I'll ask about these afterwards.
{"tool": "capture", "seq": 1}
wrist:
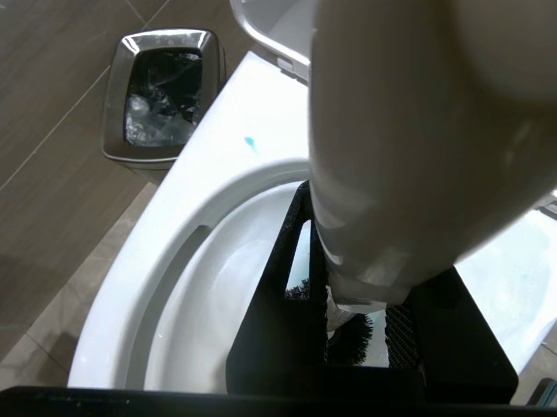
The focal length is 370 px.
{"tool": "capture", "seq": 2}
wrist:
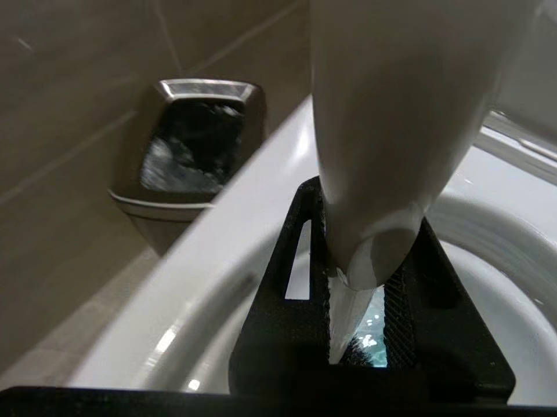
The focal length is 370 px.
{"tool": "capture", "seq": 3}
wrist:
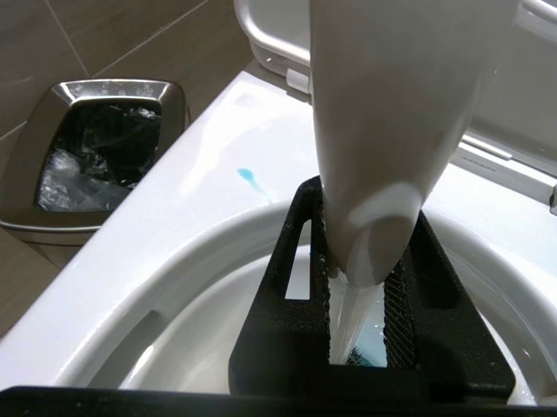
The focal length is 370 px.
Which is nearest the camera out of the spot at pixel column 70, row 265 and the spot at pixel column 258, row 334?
spot at pixel column 258, row 334
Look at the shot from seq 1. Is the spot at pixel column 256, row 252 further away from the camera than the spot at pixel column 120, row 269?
yes
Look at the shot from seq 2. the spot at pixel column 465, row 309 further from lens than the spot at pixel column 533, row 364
no
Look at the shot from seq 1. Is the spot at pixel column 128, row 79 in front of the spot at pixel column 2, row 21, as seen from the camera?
no
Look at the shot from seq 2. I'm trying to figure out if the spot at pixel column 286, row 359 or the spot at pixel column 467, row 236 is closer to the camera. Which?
spot at pixel column 286, row 359
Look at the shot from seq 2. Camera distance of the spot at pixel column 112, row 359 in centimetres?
24.0
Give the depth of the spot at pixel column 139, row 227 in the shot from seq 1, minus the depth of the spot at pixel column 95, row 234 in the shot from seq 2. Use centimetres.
-25.3
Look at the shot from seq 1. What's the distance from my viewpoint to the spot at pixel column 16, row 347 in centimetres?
86.8
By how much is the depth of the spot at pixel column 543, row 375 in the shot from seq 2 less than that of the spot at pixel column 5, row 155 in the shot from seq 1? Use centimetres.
32.6
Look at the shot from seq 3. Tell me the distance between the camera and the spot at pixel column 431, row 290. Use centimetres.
8.3
